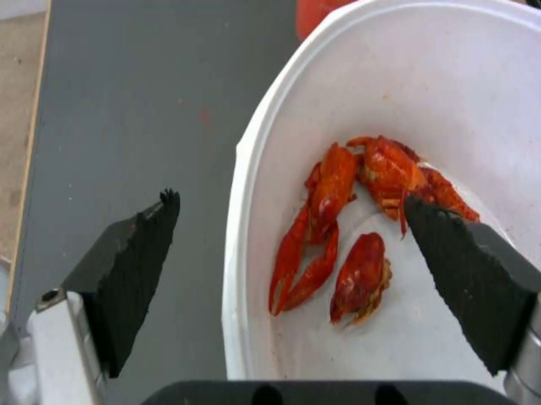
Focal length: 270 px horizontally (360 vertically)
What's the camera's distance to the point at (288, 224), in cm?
around 18.1 cm
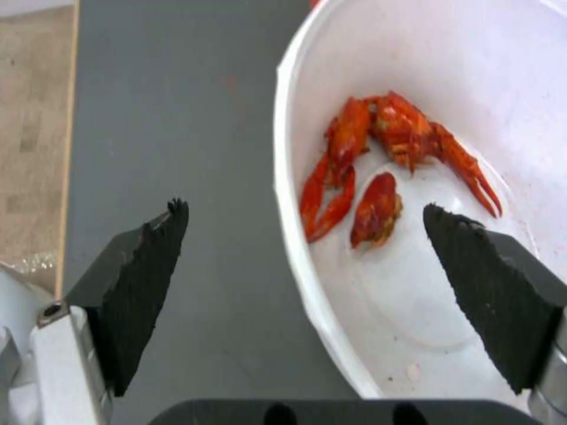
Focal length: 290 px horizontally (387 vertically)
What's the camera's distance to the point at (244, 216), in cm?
around 20.8 cm
